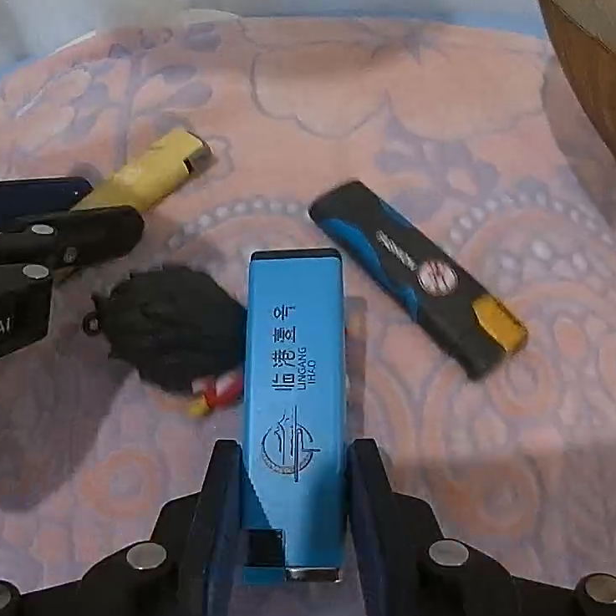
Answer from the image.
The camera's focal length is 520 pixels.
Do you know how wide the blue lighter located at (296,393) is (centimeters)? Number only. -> 2.3
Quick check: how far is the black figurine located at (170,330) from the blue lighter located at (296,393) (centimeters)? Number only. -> 3.7
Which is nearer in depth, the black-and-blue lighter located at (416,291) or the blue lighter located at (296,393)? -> blue lighter
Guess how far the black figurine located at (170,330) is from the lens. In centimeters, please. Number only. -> 13.0
